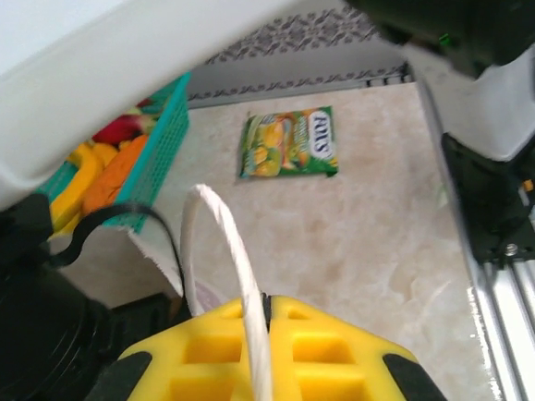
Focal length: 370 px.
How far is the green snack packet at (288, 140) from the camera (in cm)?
58.1
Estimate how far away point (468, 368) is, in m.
0.356
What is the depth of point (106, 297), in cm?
22.5
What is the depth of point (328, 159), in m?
0.530
